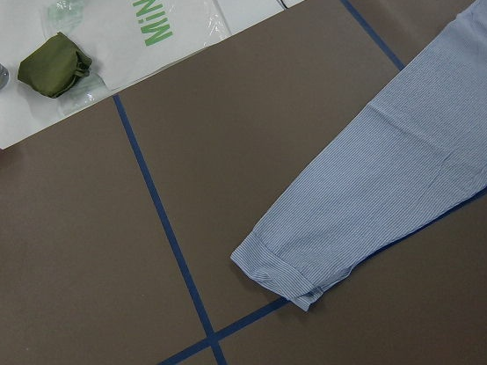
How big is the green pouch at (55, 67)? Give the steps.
Physical span: about 11.5 cm
Opposite edges: (31, 87), (79, 48)
Apparent span = sqrt((79 - 31)^2 + (87 - 48)^2) = 62 px
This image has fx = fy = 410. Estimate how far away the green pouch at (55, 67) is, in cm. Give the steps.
Depth = focal length * physical span / apparent span = 410 * 11.5 / 62 = 76.0 cm
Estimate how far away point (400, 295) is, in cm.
47.4
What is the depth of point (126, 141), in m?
0.615
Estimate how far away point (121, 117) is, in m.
0.635
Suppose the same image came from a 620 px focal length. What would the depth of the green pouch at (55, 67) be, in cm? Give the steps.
Depth = focal length * physical span / apparent span = 620 * 11.5 / 62 = 115.0 cm
